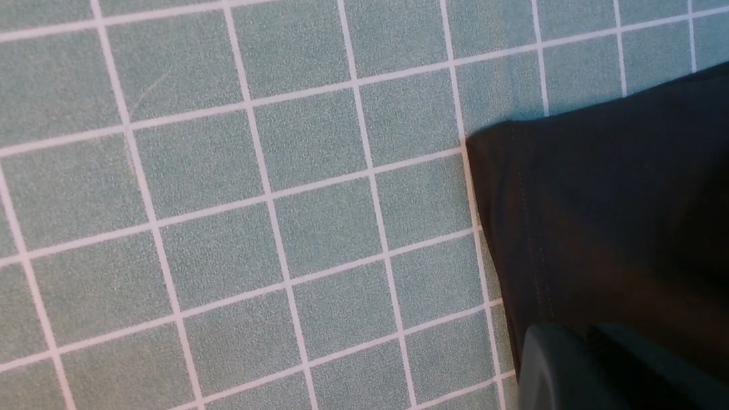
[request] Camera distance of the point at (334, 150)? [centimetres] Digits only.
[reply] 26.3
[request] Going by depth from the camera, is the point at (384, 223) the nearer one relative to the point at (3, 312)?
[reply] No.
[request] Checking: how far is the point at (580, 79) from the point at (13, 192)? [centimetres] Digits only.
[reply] 25.8
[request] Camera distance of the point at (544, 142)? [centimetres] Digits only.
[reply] 28.8
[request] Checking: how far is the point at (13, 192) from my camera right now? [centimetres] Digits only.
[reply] 22.0
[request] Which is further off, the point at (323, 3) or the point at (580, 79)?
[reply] point at (580, 79)
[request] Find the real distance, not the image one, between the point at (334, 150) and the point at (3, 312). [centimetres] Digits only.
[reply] 14.4
